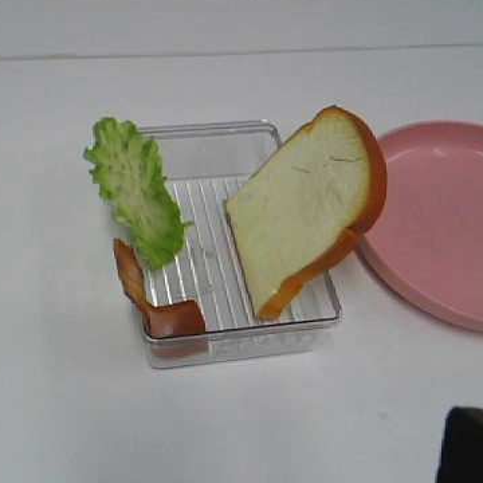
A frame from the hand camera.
From the tips of the fingers, how far is it to the white orange-crusted toy bread slice near column 302, row 219?
Answer:
Approximately 34.8 centimetres
